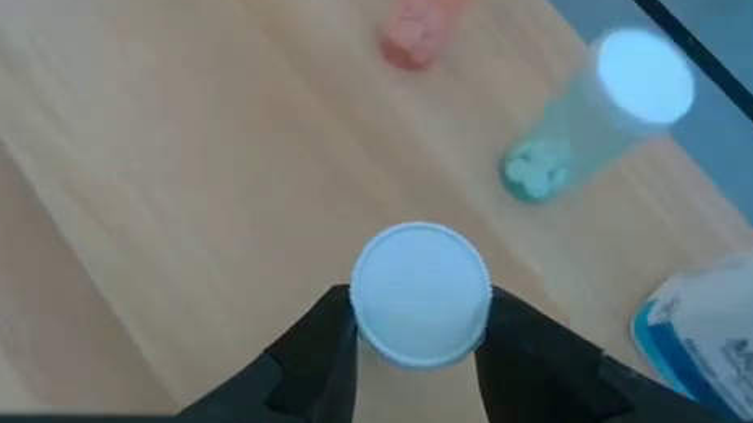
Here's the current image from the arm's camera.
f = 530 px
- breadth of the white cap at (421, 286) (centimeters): 2.6
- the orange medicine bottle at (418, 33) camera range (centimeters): 17.5
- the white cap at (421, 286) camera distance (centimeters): 9.6
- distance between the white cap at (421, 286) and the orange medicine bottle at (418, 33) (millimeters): 109
